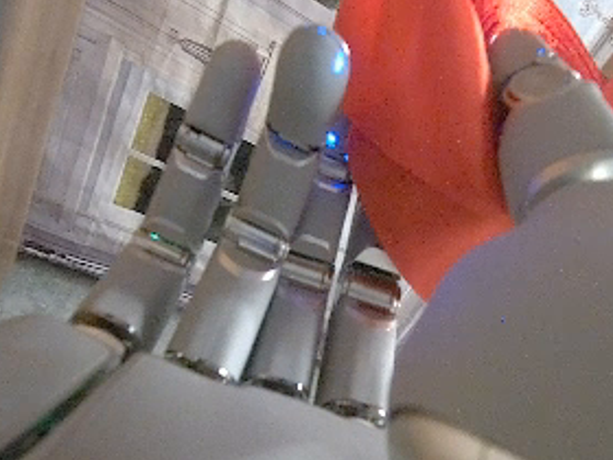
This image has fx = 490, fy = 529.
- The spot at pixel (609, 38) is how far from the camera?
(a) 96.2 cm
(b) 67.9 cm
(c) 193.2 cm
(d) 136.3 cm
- (b) 67.9 cm
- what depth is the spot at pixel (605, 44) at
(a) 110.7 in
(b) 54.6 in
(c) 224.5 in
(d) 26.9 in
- (d) 26.9 in
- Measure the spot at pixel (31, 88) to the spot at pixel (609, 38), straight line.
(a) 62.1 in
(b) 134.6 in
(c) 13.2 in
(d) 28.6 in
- (d) 28.6 in
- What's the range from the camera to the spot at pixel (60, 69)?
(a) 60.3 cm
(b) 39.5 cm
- (a) 60.3 cm
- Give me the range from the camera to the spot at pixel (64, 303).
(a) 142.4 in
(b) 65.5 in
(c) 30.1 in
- (c) 30.1 in
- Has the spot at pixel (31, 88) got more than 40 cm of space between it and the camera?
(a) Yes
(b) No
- (a) Yes
